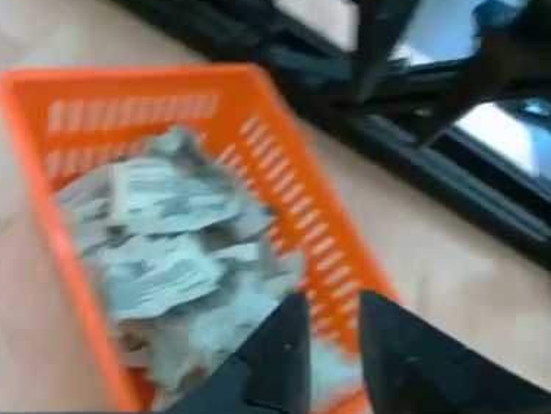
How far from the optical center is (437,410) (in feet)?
0.20

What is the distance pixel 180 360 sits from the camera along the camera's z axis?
163 mm

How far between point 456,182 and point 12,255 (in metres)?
0.29

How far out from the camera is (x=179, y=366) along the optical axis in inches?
6.42

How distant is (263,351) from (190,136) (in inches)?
5.97

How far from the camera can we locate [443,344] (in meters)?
0.07

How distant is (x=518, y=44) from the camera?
0.16 m

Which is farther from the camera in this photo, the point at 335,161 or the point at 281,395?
the point at 335,161

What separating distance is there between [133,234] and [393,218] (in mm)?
186

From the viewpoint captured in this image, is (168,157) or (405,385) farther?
(168,157)

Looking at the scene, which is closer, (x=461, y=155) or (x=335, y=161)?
(x=335, y=161)

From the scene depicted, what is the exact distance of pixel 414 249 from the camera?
303 millimetres

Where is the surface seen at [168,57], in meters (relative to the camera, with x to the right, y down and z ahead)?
(-0.064, -0.090, 0.290)

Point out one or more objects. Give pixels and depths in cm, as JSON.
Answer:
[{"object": "pale packet", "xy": [323, 372], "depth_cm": 17.7}]

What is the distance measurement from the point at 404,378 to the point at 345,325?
4.91 inches

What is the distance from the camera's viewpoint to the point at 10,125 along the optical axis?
0.16 m

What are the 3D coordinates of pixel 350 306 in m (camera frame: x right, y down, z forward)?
(0.031, 0.041, 0.195)

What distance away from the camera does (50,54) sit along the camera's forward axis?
0.25m
